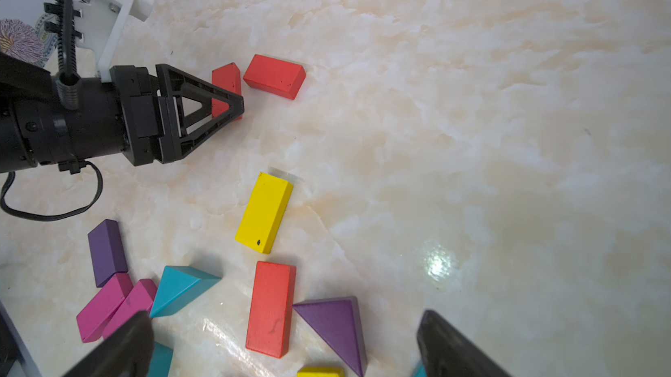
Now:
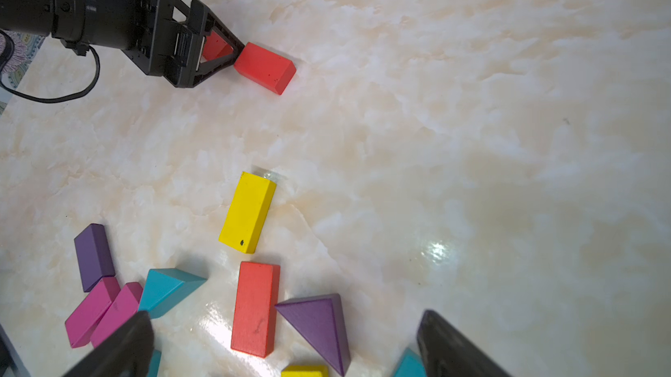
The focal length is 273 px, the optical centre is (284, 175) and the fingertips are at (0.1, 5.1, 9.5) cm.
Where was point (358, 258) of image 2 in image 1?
[375, 262]
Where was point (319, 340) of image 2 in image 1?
[337, 342]
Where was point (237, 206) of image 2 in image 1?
[253, 206]
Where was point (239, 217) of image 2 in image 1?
[256, 217]
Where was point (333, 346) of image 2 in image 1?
[352, 348]
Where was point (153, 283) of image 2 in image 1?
[169, 280]
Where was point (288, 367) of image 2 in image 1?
[304, 368]
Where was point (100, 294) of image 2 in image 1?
[113, 290]
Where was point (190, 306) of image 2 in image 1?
[204, 304]
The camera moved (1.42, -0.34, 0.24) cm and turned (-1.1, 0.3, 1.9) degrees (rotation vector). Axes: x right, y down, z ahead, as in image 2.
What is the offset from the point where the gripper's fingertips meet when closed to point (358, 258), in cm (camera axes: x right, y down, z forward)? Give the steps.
Same point in image 1: (375, 262)
Lens distortion: small
Without the rotation = (375, 262) rotated by (1.1, -0.3, -1.9) degrees = (376, 253)
Parallax in x = 376 - 358 = 18 px
Pixels from centre = 376 - 284 = 92 px
Depth = (focal length * move right - pixels from centre * move ahead) / parallax = (273 * 1.42 - 92 * 0.24) / 18 = (387.66 - 22.08) / 18 = 365.58 / 18 = 20.3 cm
Right of the camera ~ 5.5 cm
Down from the camera ~ 5.8 cm
From the fingertips = (right, down, depth) - fingertips = (5.5, 5.8, 20.3) - (0.1, 5.1, 9.5) = (5.4, 0.7, 10.8) cm
Between the fingers? no
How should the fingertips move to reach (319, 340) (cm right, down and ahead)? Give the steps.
Same point in image 1: (337, 342)
Lens distortion: small
Without the rotation = (337, 342) rotated by (1.1, -0.3, -1.9) degrees = (340, 333)
Parallax in x = 340 - 319 = 21 px
Pixels from centre = 340 - 284 = 56 px
Depth = (focal length * move right - pixels from centre * move ahead) / parallax = (273 * 1.42 - 56 * 0.24) / 21 = (387.66 - 13.44) / 21 = 374.22 / 21 = 17.8 cm
Right of the camera ~ 2.3 cm
Down from the camera ~ 10.1 cm
From the fingertips = (right, down, depth) - fingertips = (2.3, 10.1, 17.8) - (0.1, 5.1, 9.5) = (2.2, 5.0, 8.3) cm
Between the fingers? no
